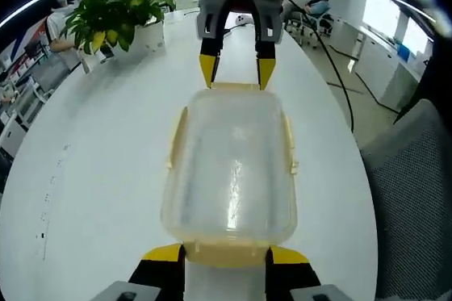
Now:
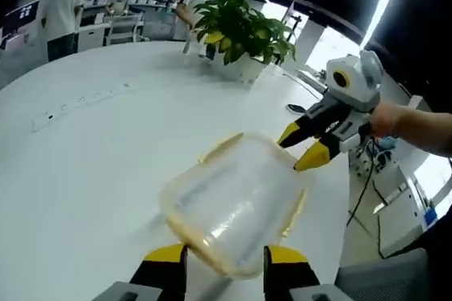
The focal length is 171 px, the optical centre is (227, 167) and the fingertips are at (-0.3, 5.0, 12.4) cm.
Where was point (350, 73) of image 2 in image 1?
out of view
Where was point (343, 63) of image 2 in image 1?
out of view
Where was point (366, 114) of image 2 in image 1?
[278, 0]
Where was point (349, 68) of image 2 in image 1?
out of view
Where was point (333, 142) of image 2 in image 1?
[271, 48]
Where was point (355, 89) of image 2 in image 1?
out of view
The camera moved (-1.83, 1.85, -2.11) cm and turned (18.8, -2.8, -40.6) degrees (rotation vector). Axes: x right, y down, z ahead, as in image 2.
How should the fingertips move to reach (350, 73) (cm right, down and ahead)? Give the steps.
In image 1: out of view, so can't triangulate
Depth ≈ 14.8 cm
Right of the camera ≈ 15.4 cm
Down from the camera ≈ -11.8 cm
Offset = (right, down, depth) − fingertips = (15.4, -11.8, 14.8) − (-0.3, 5.0, 12.4) = (15.7, -16.8, 2.4) cm
Between the fingers? no
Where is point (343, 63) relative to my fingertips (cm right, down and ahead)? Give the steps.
In image 1: out of view, so can't triangulate
Depth ≈ 15.1 cm
Right of the camera ≈ 14.9 cm
Down from the camera ≈ -13.4 cm
Offset = (right, down, depth) − fingertips = (14.9, -13.4, 15.1) − (-0.3, 5.0, 12.4) = (15.2, -18.4, 2.7) cm
Between the fingers? no
